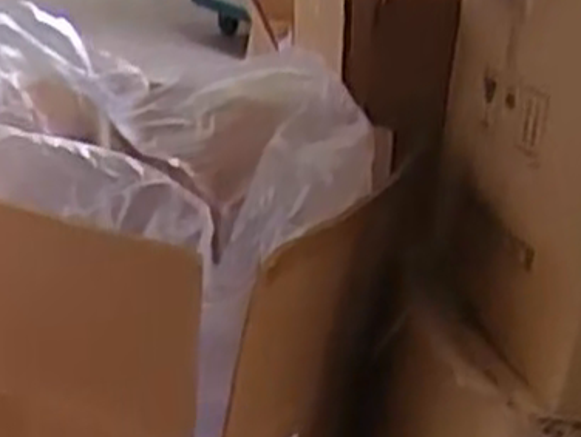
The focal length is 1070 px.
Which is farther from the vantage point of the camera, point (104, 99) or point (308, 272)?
point (104, 99)

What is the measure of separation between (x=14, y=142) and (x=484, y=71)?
15.06 inches

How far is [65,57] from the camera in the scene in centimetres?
99.3

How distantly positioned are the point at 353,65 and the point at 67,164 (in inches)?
14.05

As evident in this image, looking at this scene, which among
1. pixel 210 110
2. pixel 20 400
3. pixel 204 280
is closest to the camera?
pixel 204 280

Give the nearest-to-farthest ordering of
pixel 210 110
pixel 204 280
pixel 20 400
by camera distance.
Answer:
pixel 204 280 < pixel 20 400 < pixel 210 110

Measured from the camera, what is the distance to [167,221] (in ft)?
2.628

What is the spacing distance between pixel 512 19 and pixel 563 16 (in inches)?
3.62

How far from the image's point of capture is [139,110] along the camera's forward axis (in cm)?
103.7

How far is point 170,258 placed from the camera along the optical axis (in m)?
0.673

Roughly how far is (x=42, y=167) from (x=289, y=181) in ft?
0.651

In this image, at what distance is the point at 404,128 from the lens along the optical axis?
1078 millimetres

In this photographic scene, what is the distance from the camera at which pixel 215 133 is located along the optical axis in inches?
38.90

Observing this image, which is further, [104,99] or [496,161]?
[104,99]

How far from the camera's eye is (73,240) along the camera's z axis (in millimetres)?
712

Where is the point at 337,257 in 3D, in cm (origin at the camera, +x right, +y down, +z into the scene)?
(3.4, 2.9, 81.6)

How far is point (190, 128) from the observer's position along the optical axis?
1.006m

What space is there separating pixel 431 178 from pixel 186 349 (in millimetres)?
382

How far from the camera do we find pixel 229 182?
1020 mm

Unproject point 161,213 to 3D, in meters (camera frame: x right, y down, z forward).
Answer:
(-0.097, -0.004, 0.804)

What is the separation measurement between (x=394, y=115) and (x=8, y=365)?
0.475 meters

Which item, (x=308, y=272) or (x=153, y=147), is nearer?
(x=308, y=272)

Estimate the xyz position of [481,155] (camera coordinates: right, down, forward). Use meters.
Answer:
(0.148, -0.048, 0.893)
